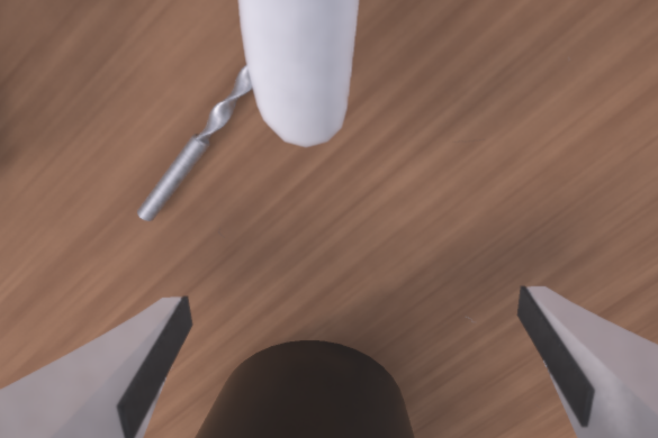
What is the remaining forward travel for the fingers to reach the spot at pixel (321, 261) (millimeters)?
Something like 33 millimeters.
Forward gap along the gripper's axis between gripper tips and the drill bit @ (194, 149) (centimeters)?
I'd say 2.9 centimeters.
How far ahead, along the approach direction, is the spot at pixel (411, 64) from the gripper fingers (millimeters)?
Estimated 32 millimeters.
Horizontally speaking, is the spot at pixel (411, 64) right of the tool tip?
Yes.
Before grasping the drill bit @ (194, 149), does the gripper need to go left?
Yes.
